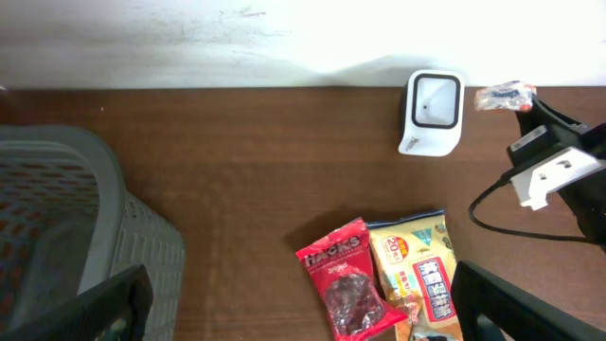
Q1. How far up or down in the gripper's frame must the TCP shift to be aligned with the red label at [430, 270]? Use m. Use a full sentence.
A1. The up/down move of the end effector in its own frame that lines it up with the red label at [430, 270] is 0.257 meters down.

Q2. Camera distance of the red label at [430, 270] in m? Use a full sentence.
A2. The distance between the lens and the red label at [430, 270] is 0.450 meters.

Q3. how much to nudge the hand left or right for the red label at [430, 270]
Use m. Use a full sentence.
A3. The lateral shift required before the jaws line up with the red label at [430, 270] is 0.186 meters to the right.

